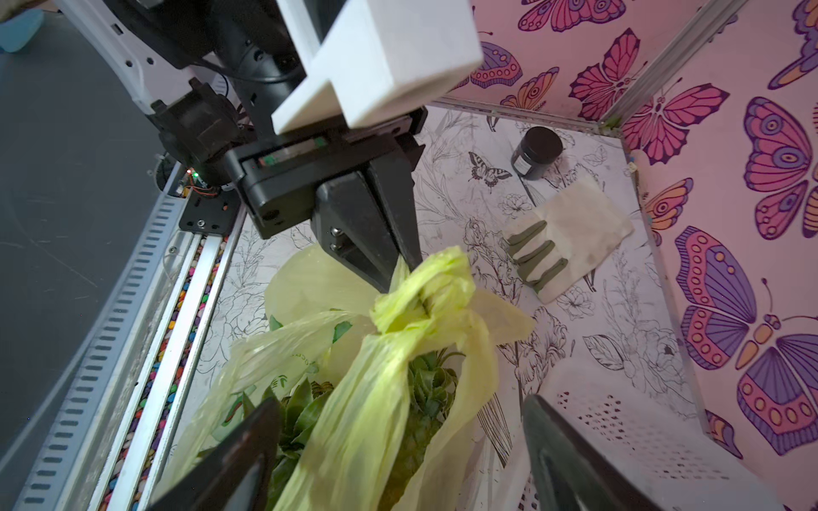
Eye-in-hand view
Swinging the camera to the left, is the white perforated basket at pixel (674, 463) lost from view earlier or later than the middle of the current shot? earlier
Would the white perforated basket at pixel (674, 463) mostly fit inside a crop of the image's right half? yes
